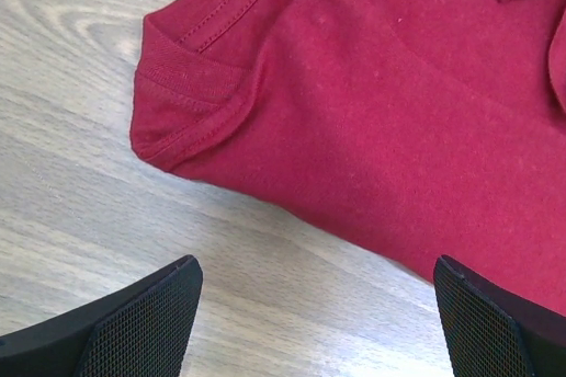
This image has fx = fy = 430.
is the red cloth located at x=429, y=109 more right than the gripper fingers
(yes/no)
Yes

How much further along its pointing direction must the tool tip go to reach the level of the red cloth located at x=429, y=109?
81 mm

